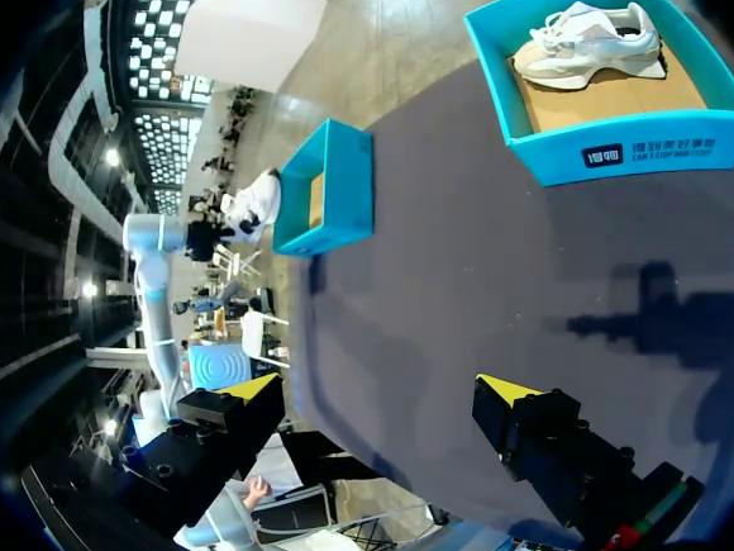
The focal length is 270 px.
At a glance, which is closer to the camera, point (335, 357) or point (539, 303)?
point (539, 303)

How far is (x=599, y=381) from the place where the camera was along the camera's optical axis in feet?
0.78

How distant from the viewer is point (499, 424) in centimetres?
8.0

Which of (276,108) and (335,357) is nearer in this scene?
(335,357)

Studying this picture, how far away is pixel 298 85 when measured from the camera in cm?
384.5

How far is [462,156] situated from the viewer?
0.44 m

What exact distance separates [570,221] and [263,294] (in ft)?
12.64

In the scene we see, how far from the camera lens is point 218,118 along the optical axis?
5555 millimetres

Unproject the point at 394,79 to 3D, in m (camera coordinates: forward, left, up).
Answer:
(1.811, -0.207, 1.672)

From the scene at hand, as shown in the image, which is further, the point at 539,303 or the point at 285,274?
the point at 285,274

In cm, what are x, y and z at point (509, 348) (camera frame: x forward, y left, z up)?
(36.2, -22.2, -11.4)

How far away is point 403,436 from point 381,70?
8.877ft

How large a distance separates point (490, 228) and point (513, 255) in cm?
6.1

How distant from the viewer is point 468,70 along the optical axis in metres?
0.42

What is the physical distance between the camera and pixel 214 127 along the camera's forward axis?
18.549 ft

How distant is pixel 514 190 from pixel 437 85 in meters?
0.34

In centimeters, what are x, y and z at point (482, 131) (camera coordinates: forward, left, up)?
(40.5, -20.9, 26.8)

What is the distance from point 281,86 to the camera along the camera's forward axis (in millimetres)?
4742

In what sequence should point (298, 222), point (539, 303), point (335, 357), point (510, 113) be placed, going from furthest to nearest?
point (298, 222), point (335, 357), point (539, 303), point (510, 113)

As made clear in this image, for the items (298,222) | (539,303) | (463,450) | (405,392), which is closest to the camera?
(539,303)

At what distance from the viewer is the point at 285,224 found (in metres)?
0.88

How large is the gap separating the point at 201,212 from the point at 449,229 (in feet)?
25.85

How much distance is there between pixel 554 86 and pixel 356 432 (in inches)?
36.36
